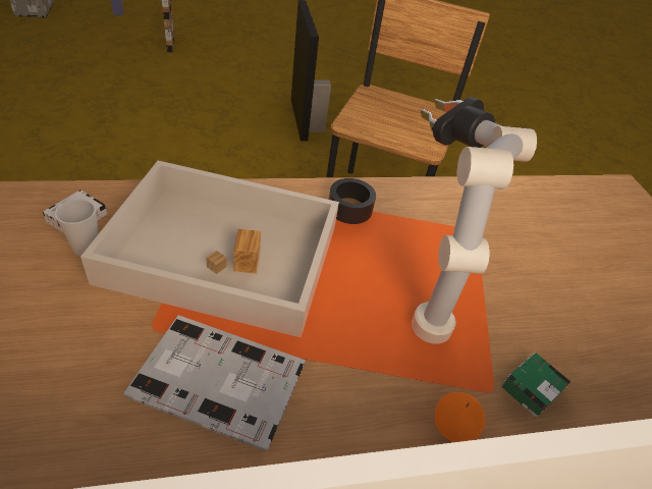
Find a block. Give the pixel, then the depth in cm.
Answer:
[216, 262], 96.7 cm

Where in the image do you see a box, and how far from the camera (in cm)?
[535, 384], 85.6 cm

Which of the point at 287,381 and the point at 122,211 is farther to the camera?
the point at 122,211

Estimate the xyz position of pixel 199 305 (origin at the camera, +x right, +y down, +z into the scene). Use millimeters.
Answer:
(-225, 107, 903)

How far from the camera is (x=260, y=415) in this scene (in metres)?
0.784

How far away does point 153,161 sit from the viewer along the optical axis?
237.8cm

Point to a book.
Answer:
(218, 381)

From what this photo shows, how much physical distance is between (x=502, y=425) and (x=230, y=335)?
475 mm

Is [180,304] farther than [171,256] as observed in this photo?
No

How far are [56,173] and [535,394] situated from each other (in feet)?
7.039

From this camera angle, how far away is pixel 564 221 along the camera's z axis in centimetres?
123.0

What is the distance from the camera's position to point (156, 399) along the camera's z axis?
783mm

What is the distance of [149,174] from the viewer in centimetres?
105.7

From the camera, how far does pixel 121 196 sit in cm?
111.3

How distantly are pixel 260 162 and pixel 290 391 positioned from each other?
1786mm

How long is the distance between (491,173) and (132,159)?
2019 millimetres

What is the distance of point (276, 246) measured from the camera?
41.51 inches

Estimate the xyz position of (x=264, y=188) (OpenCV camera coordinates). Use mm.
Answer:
(-129, -116, 1067)

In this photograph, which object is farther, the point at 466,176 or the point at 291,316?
the point at 291,316

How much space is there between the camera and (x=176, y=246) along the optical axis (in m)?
1.022
